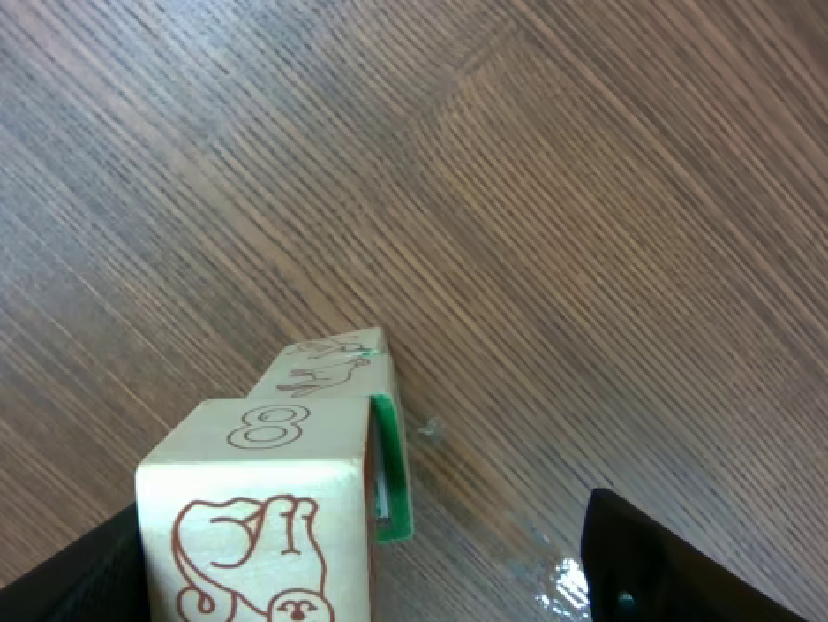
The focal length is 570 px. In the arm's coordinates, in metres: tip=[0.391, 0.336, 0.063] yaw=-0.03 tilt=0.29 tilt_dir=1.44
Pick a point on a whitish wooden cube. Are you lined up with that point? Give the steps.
Whitish wooden cube: pixel (255, 495)
Where the gripper would land: (383, 516)
Error right in the image ≈ -0.016 m
Error up in the image ≈ 0.015 m
Image right, in the arm's axes = (cos(yaw), sin(yaw)) = (cos(-0.03), sin(-0.03)) = (1.000, -0.030)
Image up, in the arm's axes = (-sin(yaw), cos(yaw)) = (0.030, 1.000)
Move = error right · image right + error up · image up = -0.016 · (1.000, -0.030) + 0.015 · (0.030, 1.000) = (-0.016, 0.015) m
New position = tip + move = (0.391, 0.336) + (-0.016, 0.015) = (0.375, 0.351) m
Distance to move = √((-0.016)² + 0.015²) = 0.022 m
Lined up (within 0.02 m)? 0.022 ≥ 0.02, so no
